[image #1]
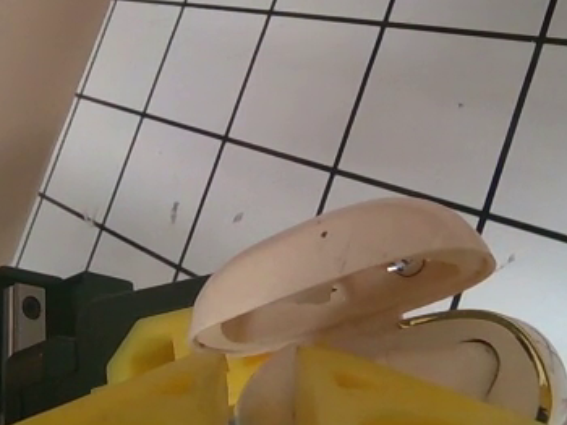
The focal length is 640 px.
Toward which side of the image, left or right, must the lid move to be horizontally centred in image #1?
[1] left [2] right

[1] left

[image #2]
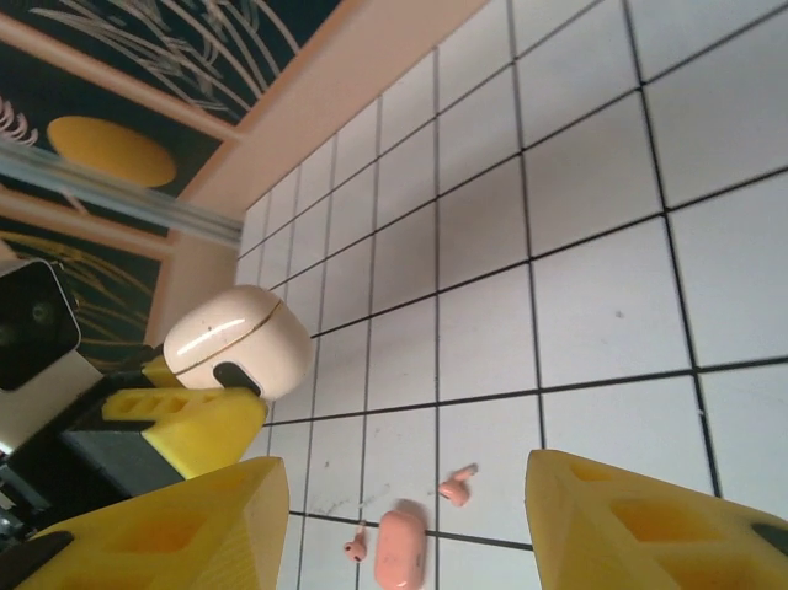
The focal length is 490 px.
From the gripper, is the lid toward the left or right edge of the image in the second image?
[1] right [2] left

[2] left

